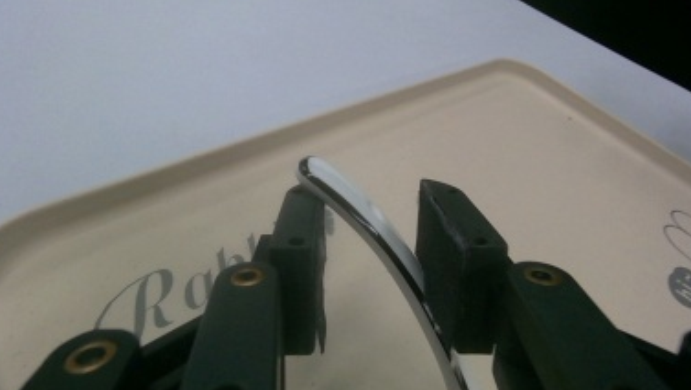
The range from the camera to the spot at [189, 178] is 16 cm.
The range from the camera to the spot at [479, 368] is 14 cm.
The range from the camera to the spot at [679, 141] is 34 cm.
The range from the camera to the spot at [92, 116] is 18 cm.
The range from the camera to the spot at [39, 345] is 11 cm.
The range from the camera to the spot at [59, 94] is 18 cm.
